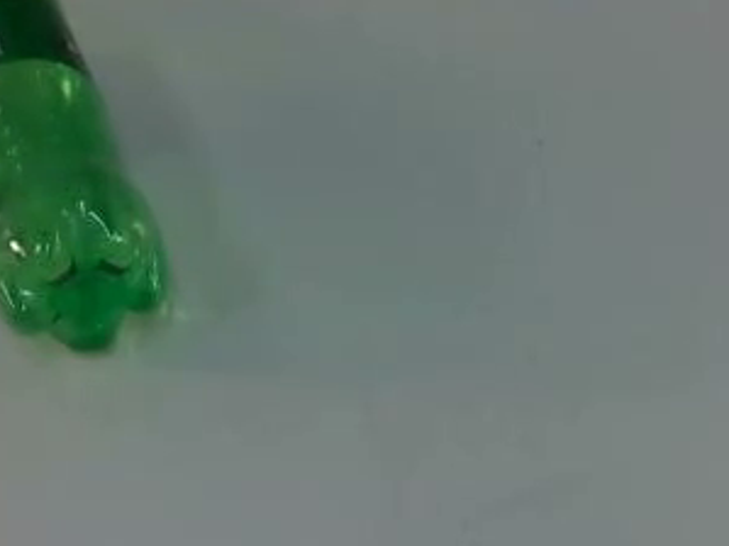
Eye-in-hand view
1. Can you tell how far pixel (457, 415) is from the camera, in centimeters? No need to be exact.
50
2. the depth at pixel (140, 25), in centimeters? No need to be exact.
66
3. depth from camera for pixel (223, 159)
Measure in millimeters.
599
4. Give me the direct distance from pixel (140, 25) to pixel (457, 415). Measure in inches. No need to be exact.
10
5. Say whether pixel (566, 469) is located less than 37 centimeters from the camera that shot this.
Nope.
